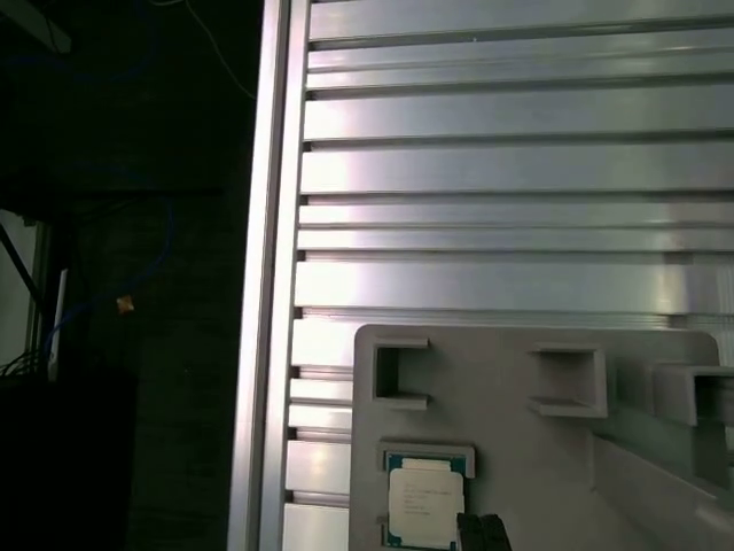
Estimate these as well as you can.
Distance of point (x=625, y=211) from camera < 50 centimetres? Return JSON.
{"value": true}

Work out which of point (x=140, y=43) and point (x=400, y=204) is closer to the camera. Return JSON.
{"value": "point (x=400, y=204)"}

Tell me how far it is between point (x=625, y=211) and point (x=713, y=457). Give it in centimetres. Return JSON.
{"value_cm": 16.2}

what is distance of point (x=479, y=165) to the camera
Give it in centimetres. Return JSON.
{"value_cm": 30.0}

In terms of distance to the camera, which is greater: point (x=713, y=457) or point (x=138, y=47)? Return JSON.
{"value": "point (x=138, y=47)"}

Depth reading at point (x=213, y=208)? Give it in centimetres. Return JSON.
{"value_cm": 123.7}

